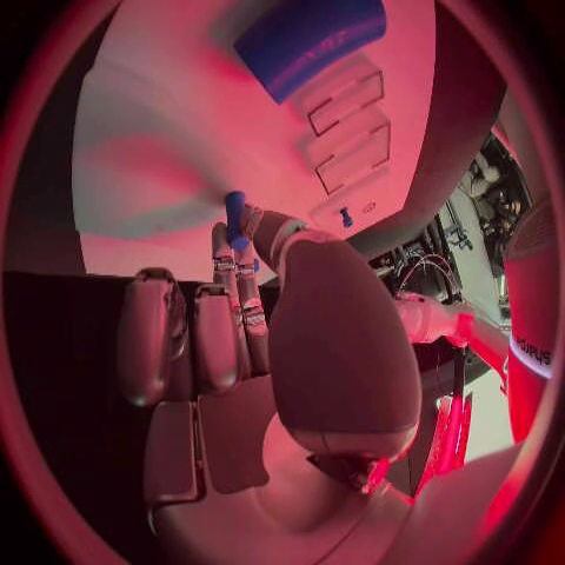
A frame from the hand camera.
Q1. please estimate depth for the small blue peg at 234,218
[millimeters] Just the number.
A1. 122

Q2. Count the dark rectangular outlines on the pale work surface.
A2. Two rectangular outlines.

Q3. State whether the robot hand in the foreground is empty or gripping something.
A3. The robot hand is gripping something between its fingertips.

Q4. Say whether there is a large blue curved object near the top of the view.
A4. Yes, there is a large blue curved object near the top of the view.

